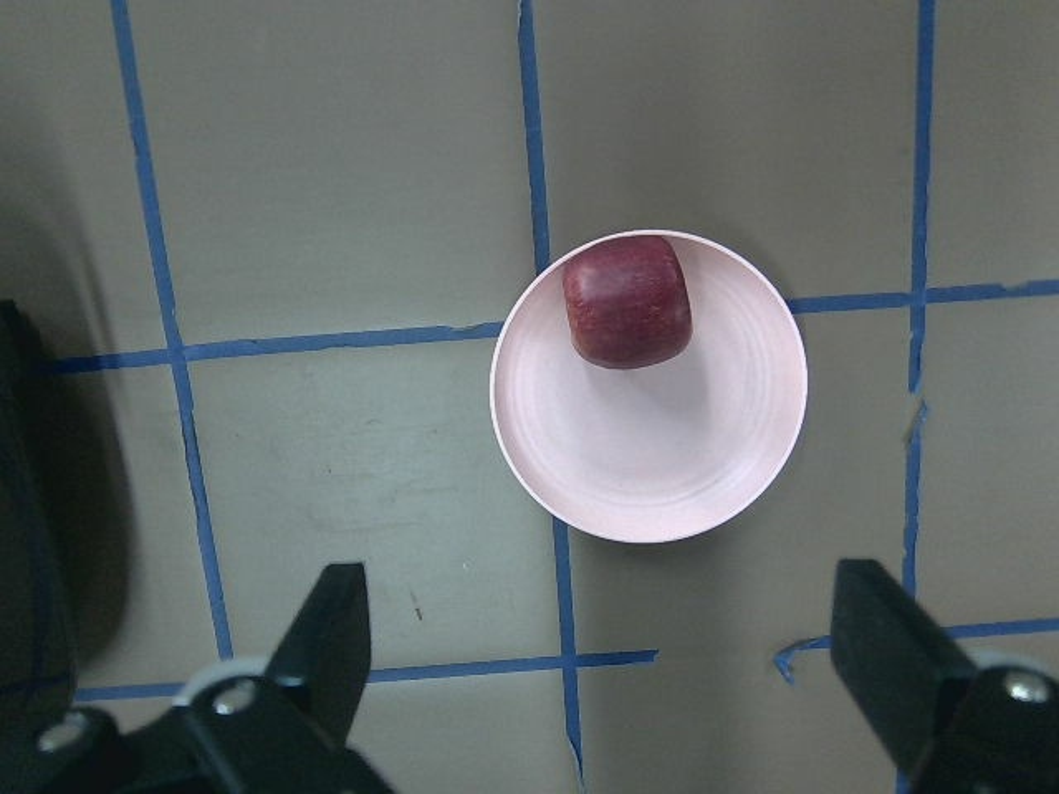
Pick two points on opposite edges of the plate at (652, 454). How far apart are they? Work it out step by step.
True size ≈ 19.5 cm
Edge pixels: (490, 386), (806, 386)
Size in pixels = 806 - 490 = 316 px
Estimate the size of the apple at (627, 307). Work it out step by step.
True size ≈ 7.2 cm
Edge pixels: (615, 238), (638, 367)
Size in pixels = sqrt((638 - 615)^2 + (367 - 238)^2) = 131 px
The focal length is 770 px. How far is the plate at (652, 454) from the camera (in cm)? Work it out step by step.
Depth = focal length * true size / size in pixels = 770 * 19.5 / 316 = 47.5 cm
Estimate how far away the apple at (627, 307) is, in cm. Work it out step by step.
Depth = focal length * true size / size in pixels = 770 * 7.2 / 131 = 42.3 cm
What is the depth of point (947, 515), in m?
0.524
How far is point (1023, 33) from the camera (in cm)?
46.3
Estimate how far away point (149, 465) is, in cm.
50.9
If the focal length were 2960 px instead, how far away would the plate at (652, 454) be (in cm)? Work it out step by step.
Depth = focal length * true size / size in pixels = 2960 * 19.5 / 316 = 182.7 cm
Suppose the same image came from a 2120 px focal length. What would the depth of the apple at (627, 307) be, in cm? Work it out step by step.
Depth = focal length * true size / size in pixels = 2120 * 7.2 / 131 = 116.5 cm
